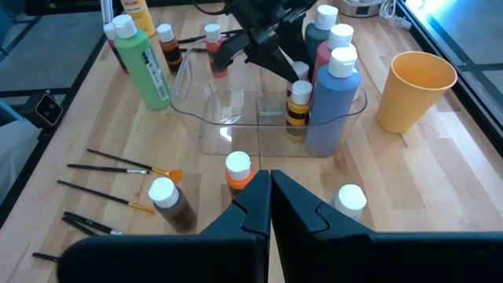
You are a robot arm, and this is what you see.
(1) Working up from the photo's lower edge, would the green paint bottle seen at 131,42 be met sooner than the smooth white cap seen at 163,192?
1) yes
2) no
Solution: 2
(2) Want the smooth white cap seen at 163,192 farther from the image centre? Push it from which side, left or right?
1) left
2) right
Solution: 2
